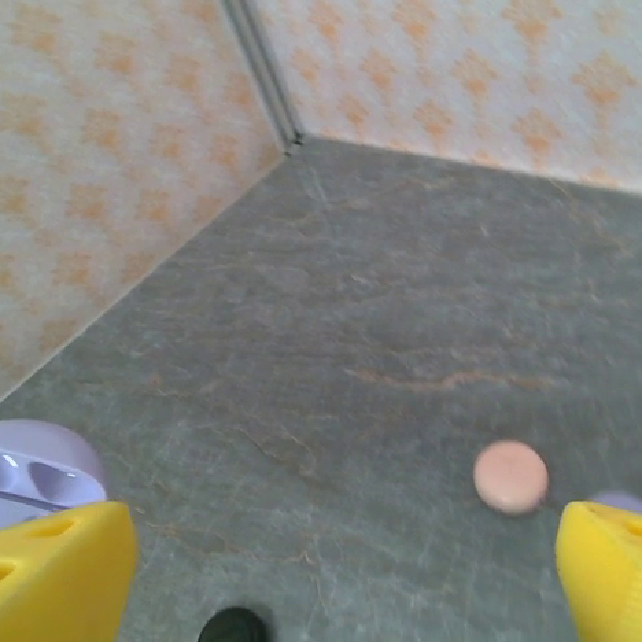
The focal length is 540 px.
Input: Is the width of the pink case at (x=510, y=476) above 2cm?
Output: yes
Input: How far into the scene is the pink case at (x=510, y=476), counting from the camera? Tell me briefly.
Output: In camera coordinates, the pink case at (x=510, y=476) has a depth of 36.2cm.
